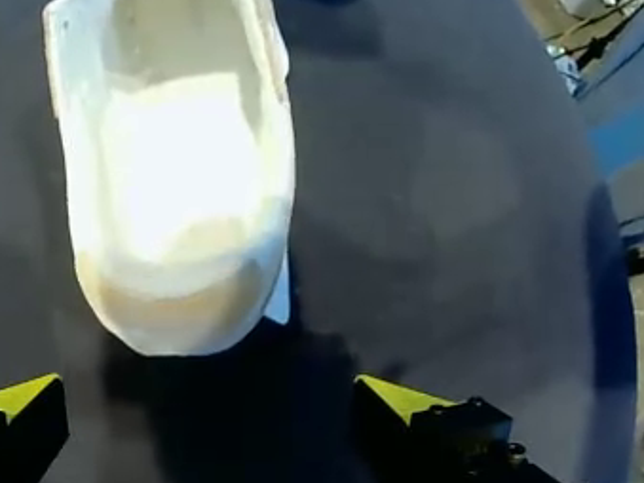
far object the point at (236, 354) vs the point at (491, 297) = point at (491, 297)
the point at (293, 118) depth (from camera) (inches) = 9.4
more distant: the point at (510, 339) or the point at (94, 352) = point at (510, 339)
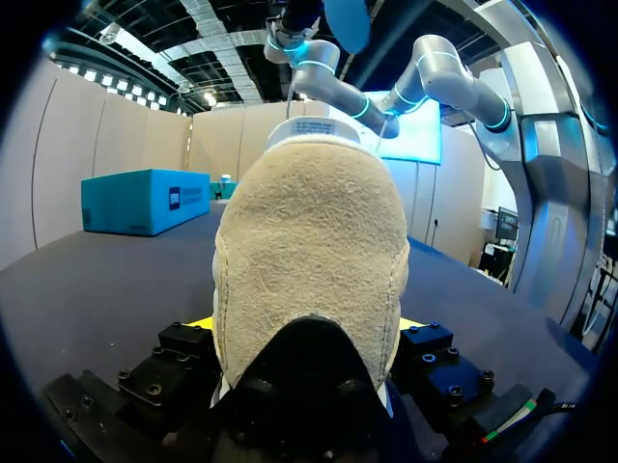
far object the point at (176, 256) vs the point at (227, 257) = point at (176, 256)
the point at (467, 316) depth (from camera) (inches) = 6.3
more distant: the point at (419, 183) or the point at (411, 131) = point at (419, 183)
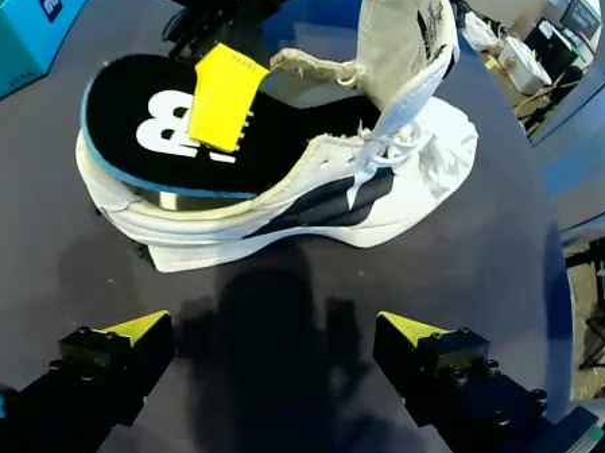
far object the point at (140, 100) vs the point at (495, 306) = point at (495, 306)
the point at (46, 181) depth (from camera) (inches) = 7.7
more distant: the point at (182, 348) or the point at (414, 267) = point at (414, 267)
